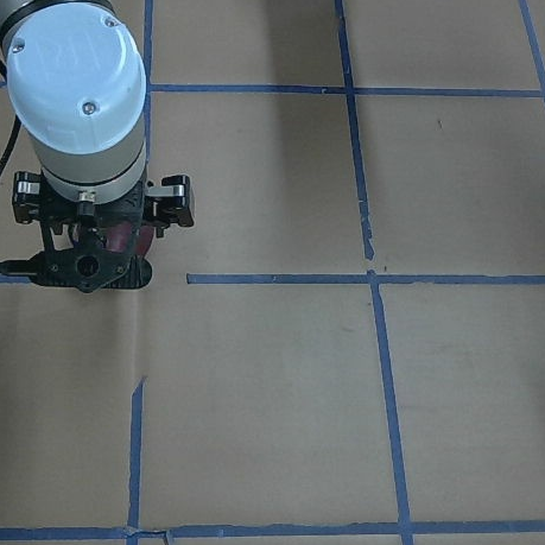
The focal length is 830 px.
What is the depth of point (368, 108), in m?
0.975
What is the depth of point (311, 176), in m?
0.920
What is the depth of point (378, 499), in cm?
75.7
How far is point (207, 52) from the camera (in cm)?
99.7
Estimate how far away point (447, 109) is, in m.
0.977
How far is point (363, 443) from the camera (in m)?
0.782
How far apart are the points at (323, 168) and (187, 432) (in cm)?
32.9
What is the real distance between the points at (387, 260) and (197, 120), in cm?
26.3
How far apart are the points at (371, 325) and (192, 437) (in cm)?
21.0
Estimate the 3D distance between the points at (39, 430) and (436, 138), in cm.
53.4
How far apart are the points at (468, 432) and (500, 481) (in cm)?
5.0
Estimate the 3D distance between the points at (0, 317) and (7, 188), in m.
0.146
